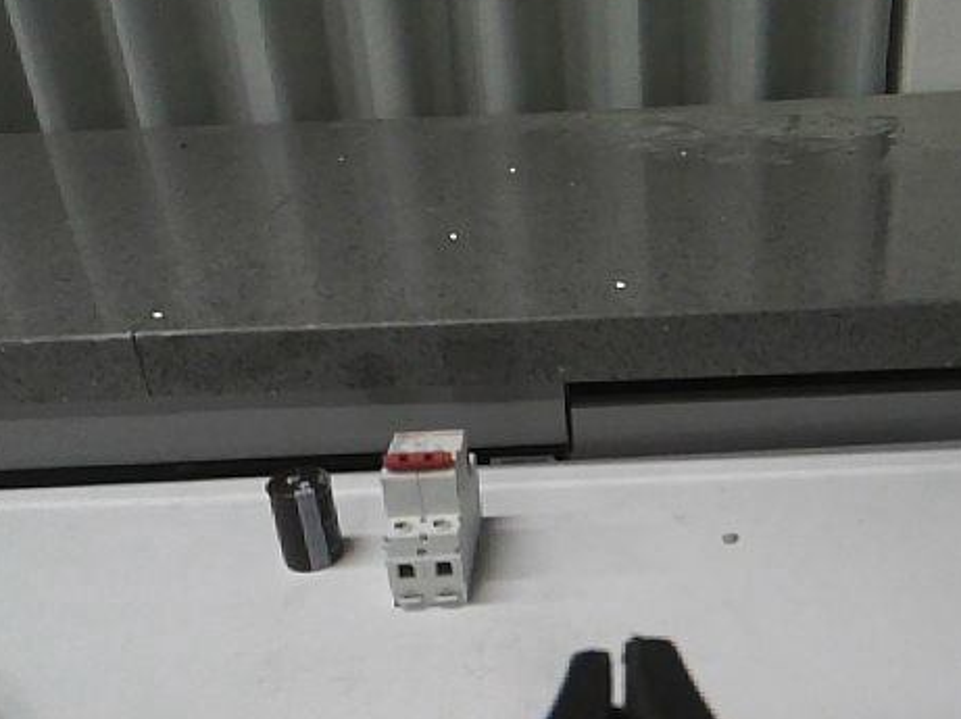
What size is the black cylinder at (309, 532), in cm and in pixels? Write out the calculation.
Physical size ≈ 5.0 cm
Opposite edges: (294, 470), (318, 567)
Apparent size = sqrt((318 - 294)^2 + (567 - 470)^2) = 100 px
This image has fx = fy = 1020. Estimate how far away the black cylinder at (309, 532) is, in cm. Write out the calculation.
Depth = focal length * physical size / apparent size = 1020 * 5.0 / 100 = 51.0 cm
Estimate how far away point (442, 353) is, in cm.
55.2
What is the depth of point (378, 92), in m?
1.075
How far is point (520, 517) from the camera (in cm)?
55.0
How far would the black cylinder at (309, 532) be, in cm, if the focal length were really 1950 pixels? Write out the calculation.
Depth = focal length * physical size / apparent size = 1950 * 5.0 / 100 = 97.5 cm
